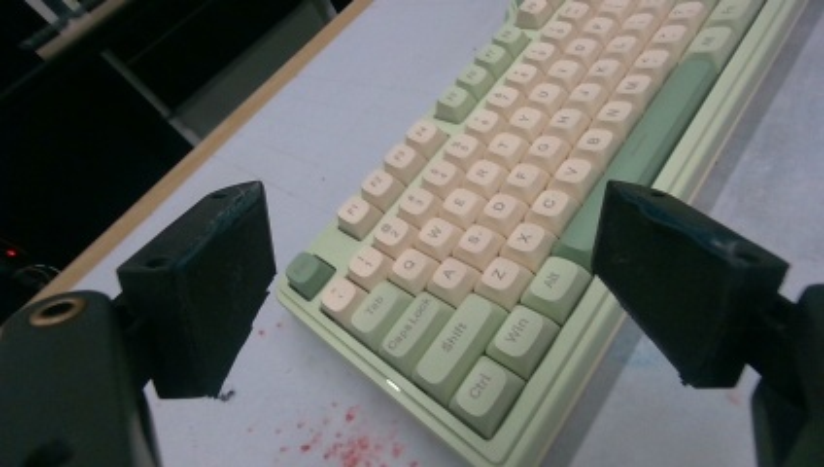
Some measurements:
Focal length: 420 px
How many m is the Ctrl key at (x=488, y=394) from the camera along each axis? The axes are x right, y down, z forward; give signed x, y, z.
Answer: [0.025, 0.053, 0.140]
In the camera's frame, with x right, y down, z forward, what is the (x, y, z) position of the green space bar in m?
Answer: [0.097, -0.036, 0.173]
